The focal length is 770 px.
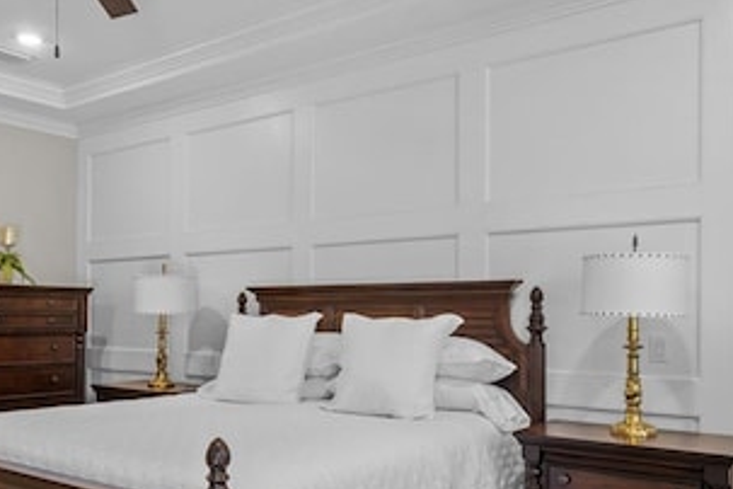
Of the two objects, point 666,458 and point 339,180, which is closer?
point 666,458

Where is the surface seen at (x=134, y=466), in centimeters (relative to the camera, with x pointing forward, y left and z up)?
(220, 69, -66)

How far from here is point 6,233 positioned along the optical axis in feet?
17.3

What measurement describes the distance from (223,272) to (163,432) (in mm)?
2351

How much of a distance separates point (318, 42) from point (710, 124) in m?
2.02

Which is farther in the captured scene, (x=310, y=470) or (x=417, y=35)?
(x=417, y=35)

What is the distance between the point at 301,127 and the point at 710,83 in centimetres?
221

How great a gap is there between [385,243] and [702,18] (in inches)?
69.8

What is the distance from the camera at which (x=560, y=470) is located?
9.79ft

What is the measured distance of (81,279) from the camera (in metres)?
5.87

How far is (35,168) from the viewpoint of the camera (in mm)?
5701

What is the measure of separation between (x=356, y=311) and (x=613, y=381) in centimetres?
136

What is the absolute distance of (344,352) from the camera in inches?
142

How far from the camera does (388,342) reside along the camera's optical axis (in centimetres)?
342

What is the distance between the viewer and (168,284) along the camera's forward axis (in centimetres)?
471

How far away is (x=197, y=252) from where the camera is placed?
16.7 feet

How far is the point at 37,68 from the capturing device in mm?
5042

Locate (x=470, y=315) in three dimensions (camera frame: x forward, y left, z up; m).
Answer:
(3.78, -0.50, -0.36)

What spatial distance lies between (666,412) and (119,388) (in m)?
3.21

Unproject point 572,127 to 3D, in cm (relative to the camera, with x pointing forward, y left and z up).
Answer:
(370, -93, 52)

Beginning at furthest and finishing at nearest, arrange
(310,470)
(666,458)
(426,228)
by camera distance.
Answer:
(426,228) → (666,458) → (310,470)

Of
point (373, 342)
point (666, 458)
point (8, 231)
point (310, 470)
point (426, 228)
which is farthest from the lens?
point (8, 231)

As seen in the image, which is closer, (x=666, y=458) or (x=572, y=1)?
(x=666, y=458)
